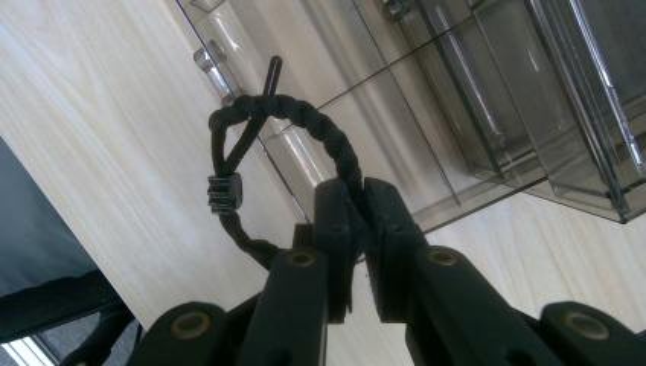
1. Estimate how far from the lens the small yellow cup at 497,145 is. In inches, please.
I don't see the small yellow cup anywhere in the frame.
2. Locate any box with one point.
474,92
